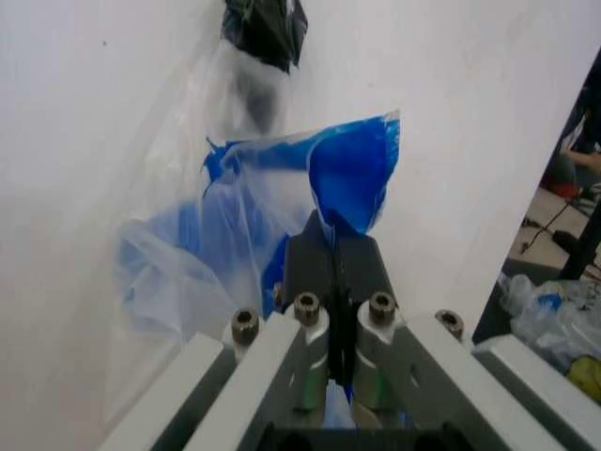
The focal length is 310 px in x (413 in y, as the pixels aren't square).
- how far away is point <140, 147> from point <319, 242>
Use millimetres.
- About 215 millimetres.
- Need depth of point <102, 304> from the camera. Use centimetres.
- Estimated at 31.0 centimetres.
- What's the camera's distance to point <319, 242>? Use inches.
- It's about 4.9 inches away.
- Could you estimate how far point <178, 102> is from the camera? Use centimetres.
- 26.7 centimetres or so.
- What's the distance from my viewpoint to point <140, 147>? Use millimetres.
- The depth is 269 millimetres.
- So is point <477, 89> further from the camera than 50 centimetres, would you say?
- No
